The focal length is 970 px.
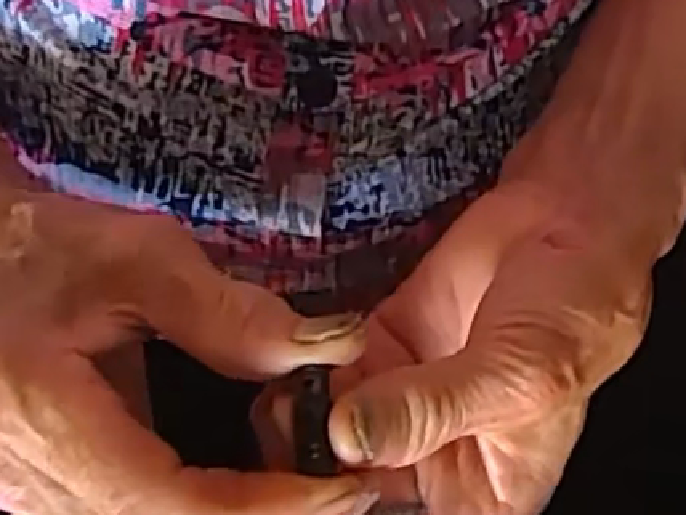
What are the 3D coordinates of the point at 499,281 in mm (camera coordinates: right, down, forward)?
(43, 7, 267)

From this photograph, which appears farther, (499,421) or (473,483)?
(473,483)

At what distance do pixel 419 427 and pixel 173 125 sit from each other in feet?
0.448

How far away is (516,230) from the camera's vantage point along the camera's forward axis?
0.903 ft

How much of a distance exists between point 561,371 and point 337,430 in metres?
0.062

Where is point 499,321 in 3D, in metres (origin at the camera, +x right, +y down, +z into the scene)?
(0.041, 0.017, 0.251)

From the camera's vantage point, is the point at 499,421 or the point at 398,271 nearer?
the point at 499,421

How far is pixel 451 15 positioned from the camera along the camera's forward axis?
297 millimetres

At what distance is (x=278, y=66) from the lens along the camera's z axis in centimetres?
29.4

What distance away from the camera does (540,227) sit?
0.887ft

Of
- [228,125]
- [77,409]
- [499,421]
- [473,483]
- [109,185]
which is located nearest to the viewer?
[77,409]

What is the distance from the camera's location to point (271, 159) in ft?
1.052

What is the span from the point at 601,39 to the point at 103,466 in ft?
0.682

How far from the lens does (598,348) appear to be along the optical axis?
0.824 feet

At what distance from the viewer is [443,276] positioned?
282mm

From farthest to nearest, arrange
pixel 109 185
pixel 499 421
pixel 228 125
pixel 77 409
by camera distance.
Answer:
1. pixel 109 185
2. pixel 228 125
3. pixel 499 421
4. pixel 77 409

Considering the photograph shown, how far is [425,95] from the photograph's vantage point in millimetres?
321

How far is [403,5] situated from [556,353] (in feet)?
0.392

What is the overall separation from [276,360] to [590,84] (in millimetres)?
145

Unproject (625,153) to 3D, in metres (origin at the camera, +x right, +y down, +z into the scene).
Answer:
(0.084, -0.031, 0.284)

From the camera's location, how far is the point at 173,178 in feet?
1.114

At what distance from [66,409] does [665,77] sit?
20.4 cm

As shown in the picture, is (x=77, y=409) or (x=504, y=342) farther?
(x=504, y=342)
